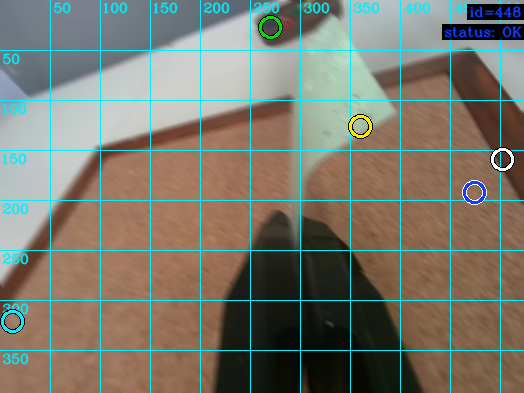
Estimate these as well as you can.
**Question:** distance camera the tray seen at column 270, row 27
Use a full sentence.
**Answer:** Seen from the camera, the tray seen at column 270, row 27 lies at a depth of 0.351 metres.

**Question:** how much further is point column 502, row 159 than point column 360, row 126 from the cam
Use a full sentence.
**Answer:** How much farther point column 502, row 159 is than point column 360, row 126 from the camera: 0.066 metres.

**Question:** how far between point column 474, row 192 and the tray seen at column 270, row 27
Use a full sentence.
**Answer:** The estimated distance from the tray seen at column 270, row 27 to point column 474, row 192 is 0.297 metres.

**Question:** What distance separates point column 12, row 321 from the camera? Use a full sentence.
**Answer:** The depth of point column 12, row 321 is 0.175 metres.

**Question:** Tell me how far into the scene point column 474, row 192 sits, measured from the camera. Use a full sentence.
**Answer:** In this image, the depth of point column 474, row 192 is roughly 0.131 metres.

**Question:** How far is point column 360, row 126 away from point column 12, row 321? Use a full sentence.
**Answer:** The distance of point column 360, row 126 from point column 12, row 321 is about 0.208 metres.

